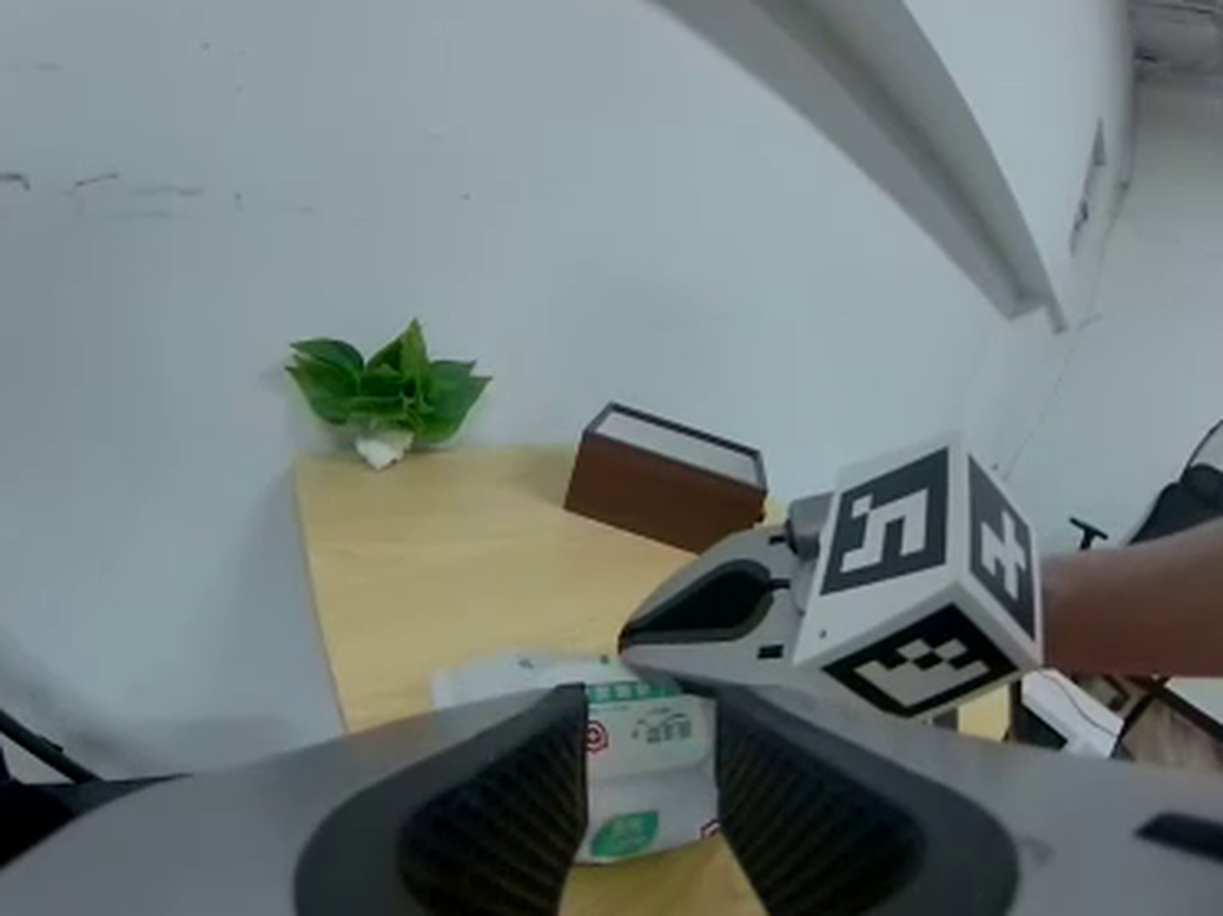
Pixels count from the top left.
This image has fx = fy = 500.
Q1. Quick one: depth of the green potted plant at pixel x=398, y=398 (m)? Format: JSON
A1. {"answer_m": 0.462}

